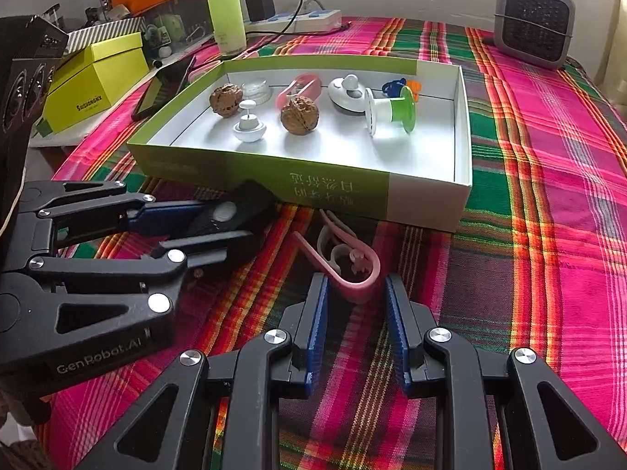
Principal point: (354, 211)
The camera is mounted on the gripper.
With axes x right, y down, z forward, give the vector in metres that goes from the camera to the walnut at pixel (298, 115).
[-0.039, -0.067, 0.188]
How is the pink clip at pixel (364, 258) positioned relative to the camera? Give its x, y, z in metres, where the axes are x right, y down, z forward.
[0.005, 0.022, 0.128]
